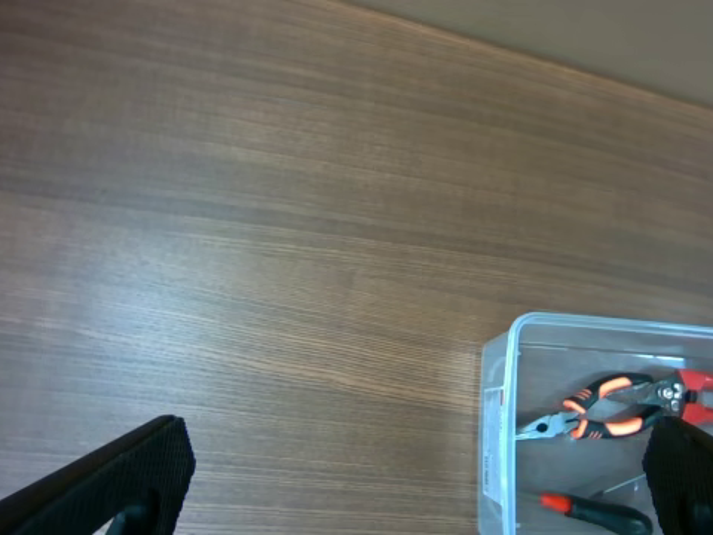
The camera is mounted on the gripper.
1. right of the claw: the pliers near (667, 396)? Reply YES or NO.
YES
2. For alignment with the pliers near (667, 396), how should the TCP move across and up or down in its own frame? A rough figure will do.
Right 9 inches, then down 9 inches.
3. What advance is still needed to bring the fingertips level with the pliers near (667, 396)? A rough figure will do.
Approx. 11 inches.
